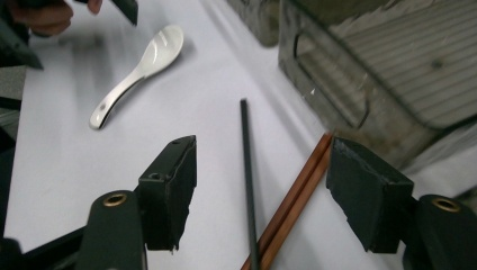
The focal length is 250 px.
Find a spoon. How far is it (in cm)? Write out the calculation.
Location: (164, 47)
Edges: (90, 121), (182, 30)
Apparent size = sqrt((182 - 90)^2 + (121 - 30)^2) = 129 px
Physical size ≈ 13.2 cm
Depth = focal length * physical size / apparent size = 250 * 13.2 / 129 = 25.6 cm
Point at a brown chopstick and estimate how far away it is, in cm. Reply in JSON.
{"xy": [308, 171], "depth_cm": 17.5}
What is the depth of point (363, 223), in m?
0.077
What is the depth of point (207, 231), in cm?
16.9
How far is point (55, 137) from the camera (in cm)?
23.1
